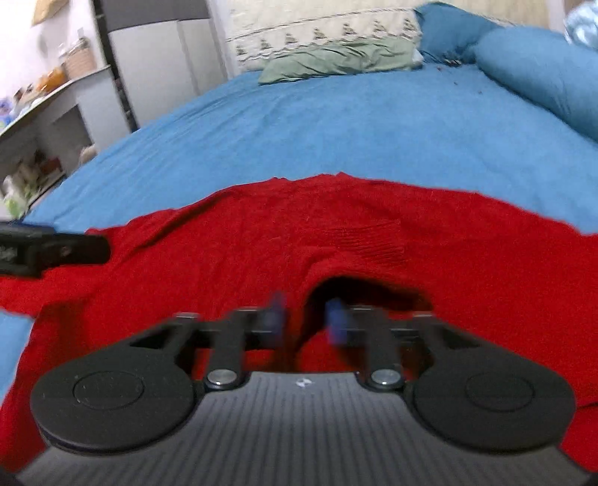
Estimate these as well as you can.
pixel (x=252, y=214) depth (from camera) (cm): 23
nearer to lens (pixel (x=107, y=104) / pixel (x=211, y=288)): pixel (x=211, y=288)
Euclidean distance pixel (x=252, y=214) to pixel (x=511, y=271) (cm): 20
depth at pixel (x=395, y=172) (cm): 28
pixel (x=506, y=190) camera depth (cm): 22
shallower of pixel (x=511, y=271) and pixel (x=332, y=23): pixel (x=511, y=271)
